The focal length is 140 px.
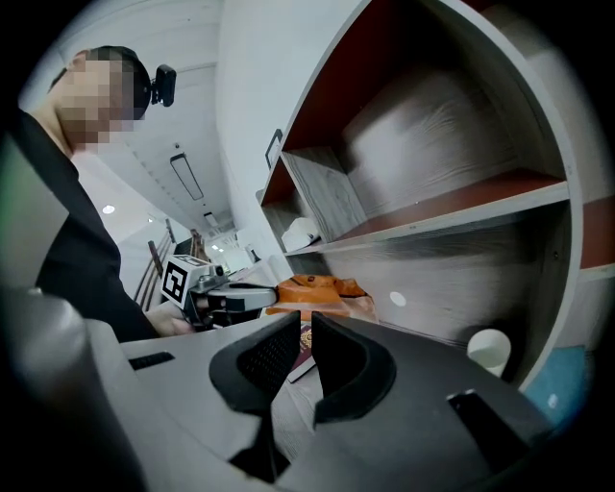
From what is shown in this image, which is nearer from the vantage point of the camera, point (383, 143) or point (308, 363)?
point (383, 143)

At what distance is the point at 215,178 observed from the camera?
94.22 inches

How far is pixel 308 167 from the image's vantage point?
0.273 metres

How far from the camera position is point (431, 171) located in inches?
6.66

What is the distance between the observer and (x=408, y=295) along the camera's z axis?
303mm

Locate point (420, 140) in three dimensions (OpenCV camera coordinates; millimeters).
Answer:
(174, -161, 160)

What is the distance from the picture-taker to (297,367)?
0.347 meters

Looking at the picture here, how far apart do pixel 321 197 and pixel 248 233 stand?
132.3 cm

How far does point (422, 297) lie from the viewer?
0.272 metres

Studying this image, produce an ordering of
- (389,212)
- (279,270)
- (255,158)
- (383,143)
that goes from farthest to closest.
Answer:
1. (279,270)
2. (255,158)
3. (389,212)
4. (383,143)

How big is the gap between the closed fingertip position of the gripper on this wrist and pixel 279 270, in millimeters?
1380

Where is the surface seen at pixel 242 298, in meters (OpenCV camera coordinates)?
(-0.094, 0.077, 0.193)

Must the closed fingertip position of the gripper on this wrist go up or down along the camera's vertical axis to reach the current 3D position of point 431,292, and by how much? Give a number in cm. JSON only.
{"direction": "down", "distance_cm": 4.9}

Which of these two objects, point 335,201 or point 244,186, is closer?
point 335,201

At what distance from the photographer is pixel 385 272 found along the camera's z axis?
1.118ft

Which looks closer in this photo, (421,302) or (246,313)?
(246,313)

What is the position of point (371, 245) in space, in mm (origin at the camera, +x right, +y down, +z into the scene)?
(160, 0, 345)

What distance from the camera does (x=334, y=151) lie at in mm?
305

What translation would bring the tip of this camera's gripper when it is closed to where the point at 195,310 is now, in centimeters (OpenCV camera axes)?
(-15.3, 4.1, 6.0)

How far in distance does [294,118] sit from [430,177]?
0.232m

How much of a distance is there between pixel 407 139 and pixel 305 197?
0.669ft

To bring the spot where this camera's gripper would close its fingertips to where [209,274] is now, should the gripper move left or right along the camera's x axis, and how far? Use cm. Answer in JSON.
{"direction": "left", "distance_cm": 16.3}

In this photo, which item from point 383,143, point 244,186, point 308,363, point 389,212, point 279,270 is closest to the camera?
point 383,143

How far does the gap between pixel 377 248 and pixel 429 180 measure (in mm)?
193

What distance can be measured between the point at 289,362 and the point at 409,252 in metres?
0.296

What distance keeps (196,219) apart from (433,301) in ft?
15.464

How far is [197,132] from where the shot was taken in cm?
129.6
